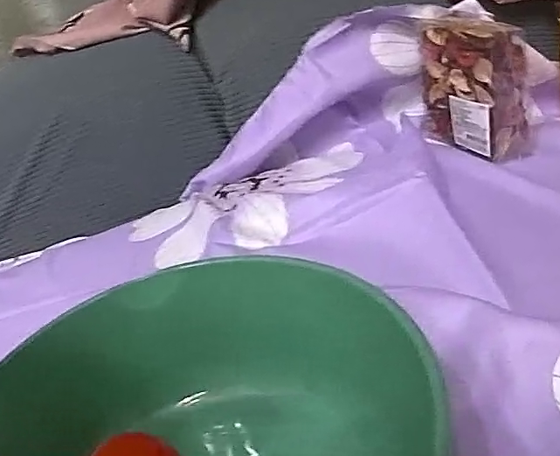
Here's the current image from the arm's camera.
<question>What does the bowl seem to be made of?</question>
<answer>Smooth plastic</answer>
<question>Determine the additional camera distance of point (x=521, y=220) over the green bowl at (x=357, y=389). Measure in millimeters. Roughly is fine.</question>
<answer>151</answer>
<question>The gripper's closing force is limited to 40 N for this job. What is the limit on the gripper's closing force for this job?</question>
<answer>The gripper's closing force is limited to 40 N.</answer>
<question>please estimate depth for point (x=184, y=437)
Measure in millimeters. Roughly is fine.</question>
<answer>247</answer>
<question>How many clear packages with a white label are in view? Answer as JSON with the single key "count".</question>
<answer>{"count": 1}</answer>
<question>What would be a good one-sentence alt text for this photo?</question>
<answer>A green bowl with a red object inside sits by a purple floral cloth, with a clear package of dried-looking pieces behind it.</answer>
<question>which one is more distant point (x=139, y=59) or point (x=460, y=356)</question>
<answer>point (x=139, y=59)</answer>
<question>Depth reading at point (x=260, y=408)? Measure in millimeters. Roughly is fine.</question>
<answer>249</answer>
